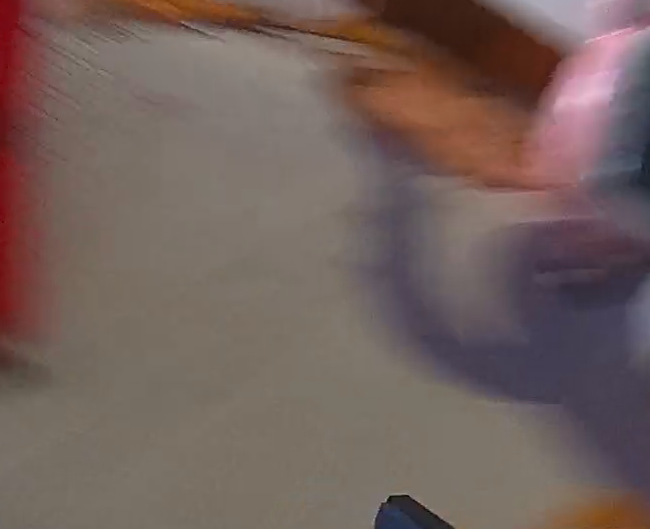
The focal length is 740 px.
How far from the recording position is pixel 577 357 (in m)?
0.398

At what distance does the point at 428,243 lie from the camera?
0.421 m

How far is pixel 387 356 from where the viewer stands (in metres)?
0.306

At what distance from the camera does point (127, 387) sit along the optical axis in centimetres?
22.0

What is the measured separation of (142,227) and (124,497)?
0.448 feet

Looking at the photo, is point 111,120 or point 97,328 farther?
point 111,120

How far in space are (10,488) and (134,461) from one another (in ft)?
0.126

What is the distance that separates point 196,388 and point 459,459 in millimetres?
107

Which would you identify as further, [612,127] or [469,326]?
[612,127]

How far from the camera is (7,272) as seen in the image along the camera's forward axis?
8.58 inches

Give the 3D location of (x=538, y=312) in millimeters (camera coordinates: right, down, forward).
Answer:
(125, 26, 420)

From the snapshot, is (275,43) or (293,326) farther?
(275,43)

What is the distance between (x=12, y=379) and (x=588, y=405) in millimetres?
280

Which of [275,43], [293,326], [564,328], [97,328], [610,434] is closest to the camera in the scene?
[97,328]

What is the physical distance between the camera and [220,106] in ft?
1.450

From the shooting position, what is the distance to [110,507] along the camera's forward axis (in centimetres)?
18.1

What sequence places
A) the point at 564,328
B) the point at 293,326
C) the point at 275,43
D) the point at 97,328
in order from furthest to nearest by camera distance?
the point at 275,43, the point at 564,328, the point at 293,326, the point at 97,328

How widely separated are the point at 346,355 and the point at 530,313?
16.5 cm

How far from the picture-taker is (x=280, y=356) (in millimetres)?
270

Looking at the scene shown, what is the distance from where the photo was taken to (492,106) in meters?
0.766

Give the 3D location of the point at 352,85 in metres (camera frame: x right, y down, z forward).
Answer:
(0.026, -0.149, 0.610)

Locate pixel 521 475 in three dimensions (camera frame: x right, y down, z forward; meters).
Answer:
(0.082, 0.082, 0.284)

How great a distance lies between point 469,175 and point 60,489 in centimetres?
44.5
